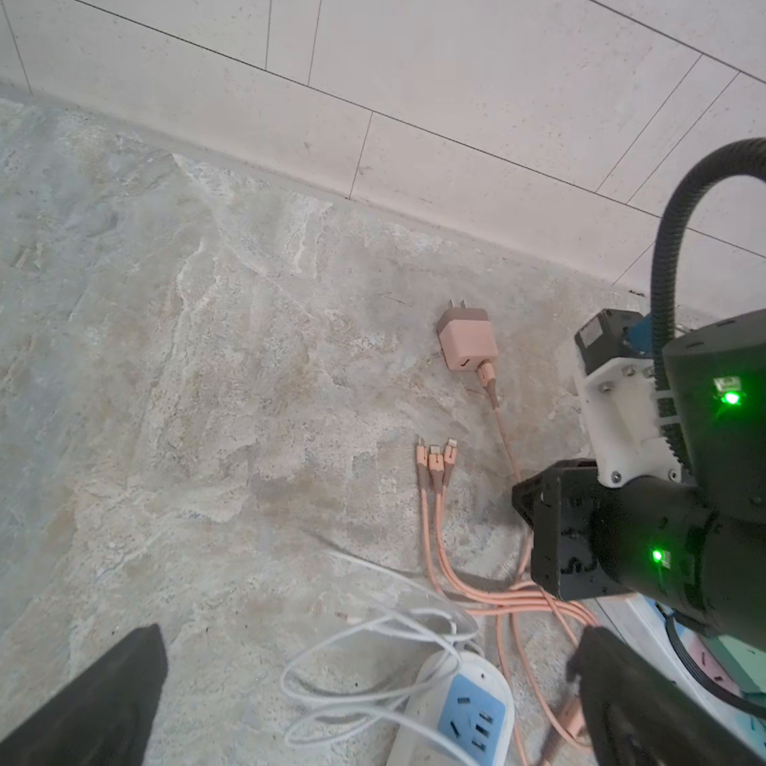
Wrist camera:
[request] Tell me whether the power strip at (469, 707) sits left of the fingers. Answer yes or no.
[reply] No
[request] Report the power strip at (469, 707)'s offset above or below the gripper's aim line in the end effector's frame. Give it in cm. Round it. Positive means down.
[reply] +17
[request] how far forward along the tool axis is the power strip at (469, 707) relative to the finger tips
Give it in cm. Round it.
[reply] 8
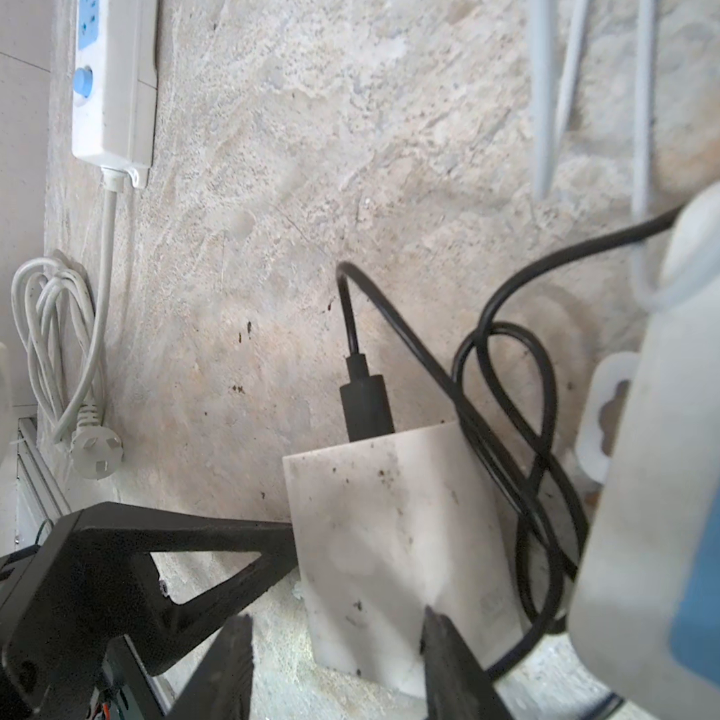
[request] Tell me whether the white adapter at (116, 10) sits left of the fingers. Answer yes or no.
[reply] Yes
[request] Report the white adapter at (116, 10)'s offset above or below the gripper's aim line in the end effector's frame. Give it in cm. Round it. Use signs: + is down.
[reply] -14
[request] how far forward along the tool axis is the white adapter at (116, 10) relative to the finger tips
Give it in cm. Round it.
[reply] 22
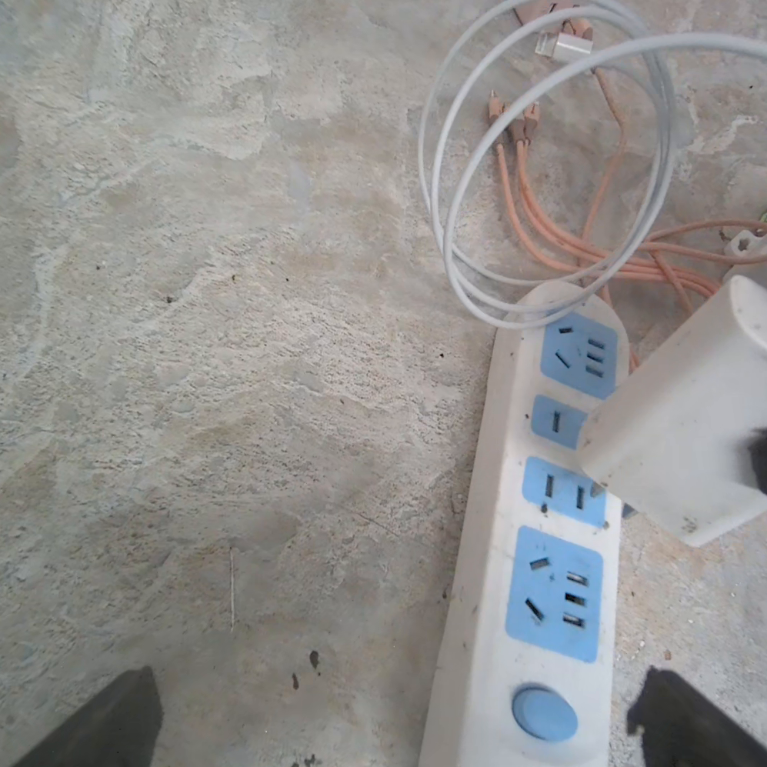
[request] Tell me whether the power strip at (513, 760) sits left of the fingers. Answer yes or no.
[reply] No
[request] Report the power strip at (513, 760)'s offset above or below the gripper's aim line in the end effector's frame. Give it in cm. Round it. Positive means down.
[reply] +7
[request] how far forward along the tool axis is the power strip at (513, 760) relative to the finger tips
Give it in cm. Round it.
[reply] 3
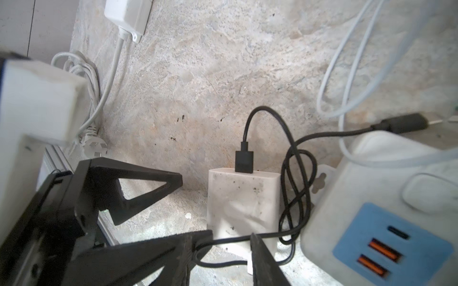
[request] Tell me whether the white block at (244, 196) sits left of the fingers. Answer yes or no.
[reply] No
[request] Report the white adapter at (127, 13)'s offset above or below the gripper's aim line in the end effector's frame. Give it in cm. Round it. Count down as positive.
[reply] -14
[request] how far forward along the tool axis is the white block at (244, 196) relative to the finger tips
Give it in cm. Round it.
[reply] 3
